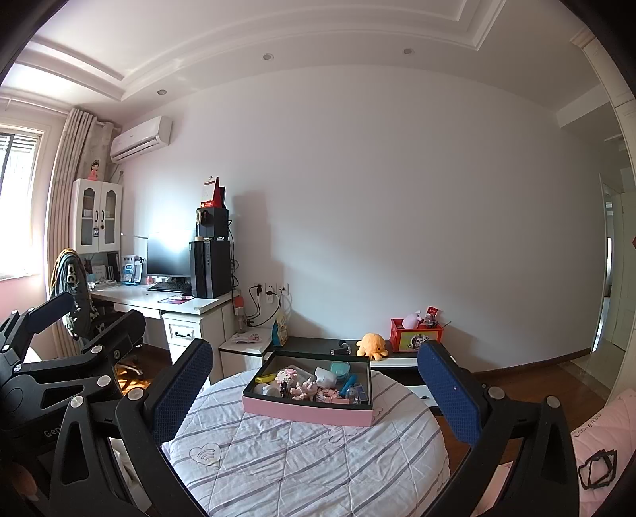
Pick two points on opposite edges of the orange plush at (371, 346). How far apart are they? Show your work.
Real span ≈ 18.2 cm
Opposite edges: (356, 346), (386, 347)
Apparent span = sqrt((386 - 356)^2 + (347 - 346)^2) = 30 px
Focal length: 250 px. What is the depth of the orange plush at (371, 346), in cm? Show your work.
Depth = focal length * real span / apparent span = 250 * 18.2 / 30 = 151.7 cm
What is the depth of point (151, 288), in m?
1.671
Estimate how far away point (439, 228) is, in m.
1.545
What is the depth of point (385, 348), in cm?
149.5
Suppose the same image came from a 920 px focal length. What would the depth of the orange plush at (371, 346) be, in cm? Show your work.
Depth = focal length * real span / apparent span = 920 * 18.2 / 30 = 558.1 cm
